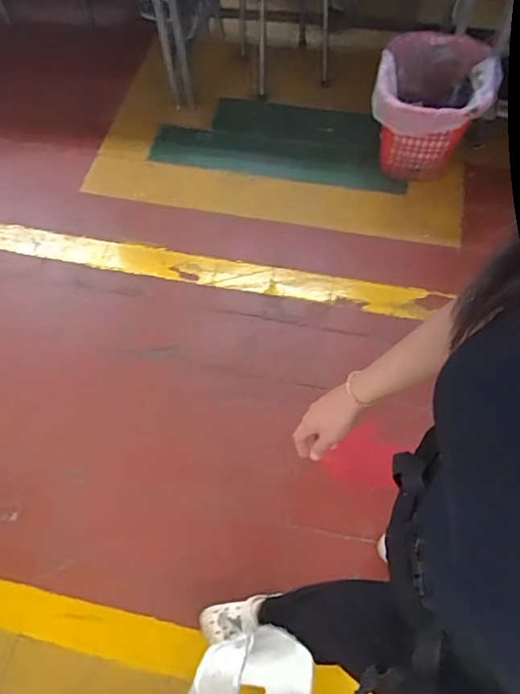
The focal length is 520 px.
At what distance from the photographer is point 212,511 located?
1.450 metres

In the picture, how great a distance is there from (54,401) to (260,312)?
69.5 centimetres

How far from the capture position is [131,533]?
141.3 centimetres

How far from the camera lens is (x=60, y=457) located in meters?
1.500

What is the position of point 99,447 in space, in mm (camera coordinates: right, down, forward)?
(-467, 292, 1516)

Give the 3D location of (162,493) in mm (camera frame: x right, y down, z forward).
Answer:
(-277, 416, 1475)

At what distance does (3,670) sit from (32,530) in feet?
1.051

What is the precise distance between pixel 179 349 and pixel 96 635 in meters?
0.800

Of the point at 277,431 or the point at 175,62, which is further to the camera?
the point at 175,62

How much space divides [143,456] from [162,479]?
0.088 m

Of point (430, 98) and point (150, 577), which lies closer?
point (150, 577)

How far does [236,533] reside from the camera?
1.419 m

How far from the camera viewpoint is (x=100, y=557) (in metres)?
1.367

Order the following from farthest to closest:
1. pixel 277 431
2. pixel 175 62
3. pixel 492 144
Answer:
1. pixel 175 62
2. pixel 492 144
3. pixel 277 431

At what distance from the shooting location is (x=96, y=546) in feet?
4.534

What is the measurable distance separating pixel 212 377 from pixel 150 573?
1.870 ft

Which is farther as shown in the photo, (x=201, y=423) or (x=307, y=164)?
(x=307, y=164)

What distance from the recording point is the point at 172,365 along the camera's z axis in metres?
1.608

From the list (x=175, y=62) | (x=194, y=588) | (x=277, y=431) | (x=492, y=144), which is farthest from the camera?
(x=175, y=62)

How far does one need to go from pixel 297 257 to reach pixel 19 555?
125.9 cm

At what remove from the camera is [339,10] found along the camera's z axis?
221.0 cm

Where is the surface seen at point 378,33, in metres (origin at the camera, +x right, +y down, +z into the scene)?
(0.496, -1.310, 2.177)

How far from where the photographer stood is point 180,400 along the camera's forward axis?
1.575m
